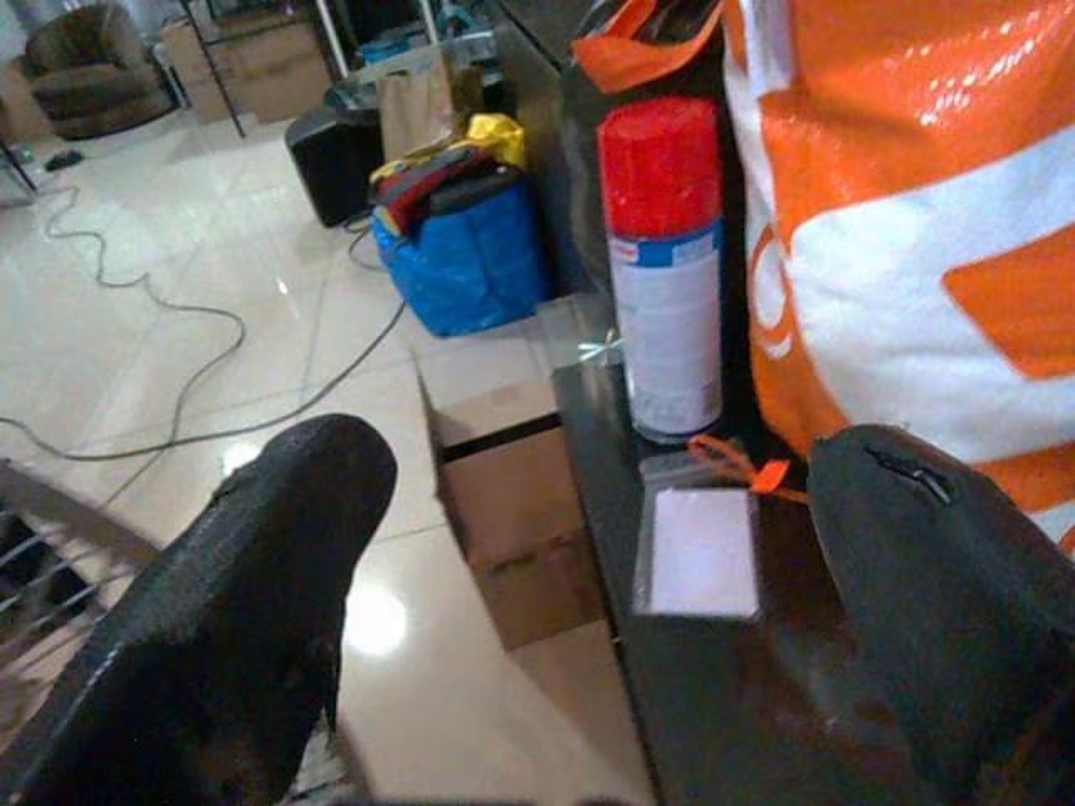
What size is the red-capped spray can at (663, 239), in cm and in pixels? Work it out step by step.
Real size: about 19.1 cm
Opposite edges: (655, 99), (676, 441)
Size in pixels = sqrt((676 - 655)^2 + (441 - 99)^2) = 343 px
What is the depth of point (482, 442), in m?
0.949
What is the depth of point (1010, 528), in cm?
6.8
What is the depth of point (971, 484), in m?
0.073
